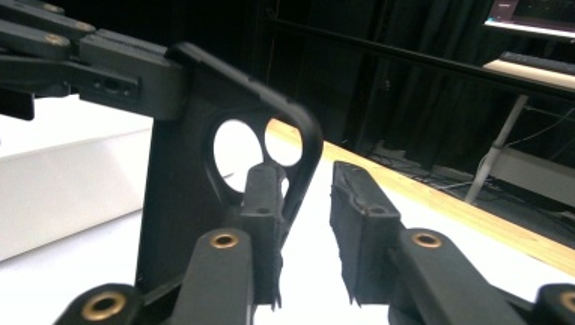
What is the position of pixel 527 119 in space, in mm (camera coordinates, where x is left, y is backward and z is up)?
(-1104, -1539, 197)

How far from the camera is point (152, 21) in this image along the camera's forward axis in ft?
3.53

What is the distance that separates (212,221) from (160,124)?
0.160 feet

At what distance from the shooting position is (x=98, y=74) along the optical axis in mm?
116

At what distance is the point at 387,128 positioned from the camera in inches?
84.85

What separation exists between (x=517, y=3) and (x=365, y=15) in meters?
0.59

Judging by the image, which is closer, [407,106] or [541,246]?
[541,246]

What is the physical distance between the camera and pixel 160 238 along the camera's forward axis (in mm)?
160

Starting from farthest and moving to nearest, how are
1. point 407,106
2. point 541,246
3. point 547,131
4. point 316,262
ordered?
point 407,106, point 547,131, point 541,246, point 316,262

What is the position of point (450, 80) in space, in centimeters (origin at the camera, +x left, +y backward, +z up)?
(-90.8, -185.6, 45.6)

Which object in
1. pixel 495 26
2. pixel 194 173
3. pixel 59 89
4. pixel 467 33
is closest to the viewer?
pixel 59 89

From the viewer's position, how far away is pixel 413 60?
3.436ft

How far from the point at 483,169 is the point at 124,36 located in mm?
1677

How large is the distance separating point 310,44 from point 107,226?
1.44 m

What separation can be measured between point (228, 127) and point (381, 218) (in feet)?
1.01

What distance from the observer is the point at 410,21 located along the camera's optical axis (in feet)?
6.14

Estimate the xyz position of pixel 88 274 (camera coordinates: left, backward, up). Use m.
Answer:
(0.158, -0.250, -0.089)

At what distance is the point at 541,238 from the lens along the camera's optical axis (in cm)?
42.4

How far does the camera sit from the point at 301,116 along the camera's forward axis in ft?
0.38

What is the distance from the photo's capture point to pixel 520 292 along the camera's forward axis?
307mm

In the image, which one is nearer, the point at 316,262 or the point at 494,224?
the point at 316,262

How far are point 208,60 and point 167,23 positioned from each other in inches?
45.28
